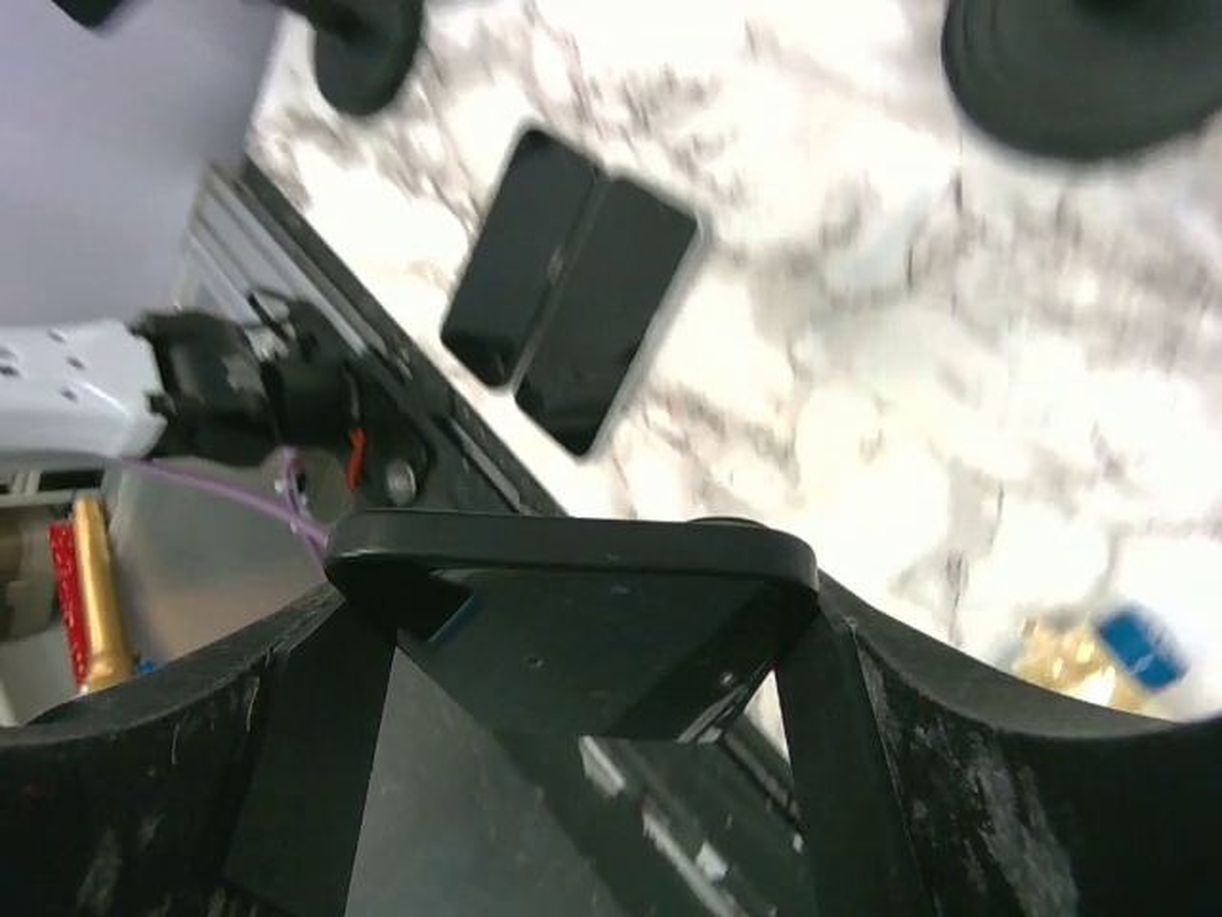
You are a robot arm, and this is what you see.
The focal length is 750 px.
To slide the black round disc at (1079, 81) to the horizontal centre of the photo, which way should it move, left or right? left
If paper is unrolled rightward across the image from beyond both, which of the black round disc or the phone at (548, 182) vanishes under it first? the phone
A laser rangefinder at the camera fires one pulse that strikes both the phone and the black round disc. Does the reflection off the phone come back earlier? no
